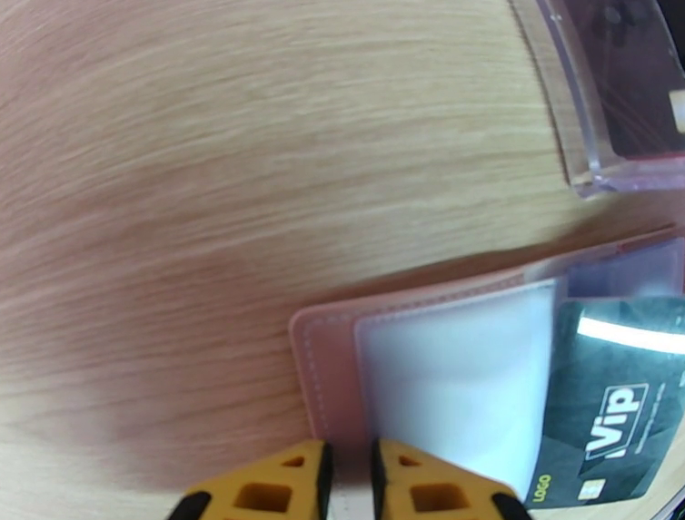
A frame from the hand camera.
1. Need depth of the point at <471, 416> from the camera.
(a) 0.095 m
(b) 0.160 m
a
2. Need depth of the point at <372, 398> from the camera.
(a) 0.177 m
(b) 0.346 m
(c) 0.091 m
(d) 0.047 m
c
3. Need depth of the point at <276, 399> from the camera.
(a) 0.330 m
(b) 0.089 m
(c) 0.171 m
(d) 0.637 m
b
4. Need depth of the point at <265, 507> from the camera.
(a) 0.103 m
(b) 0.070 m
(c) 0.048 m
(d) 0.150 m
b
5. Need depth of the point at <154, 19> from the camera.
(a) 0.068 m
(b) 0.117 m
a
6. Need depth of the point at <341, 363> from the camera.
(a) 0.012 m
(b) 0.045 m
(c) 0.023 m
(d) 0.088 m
d
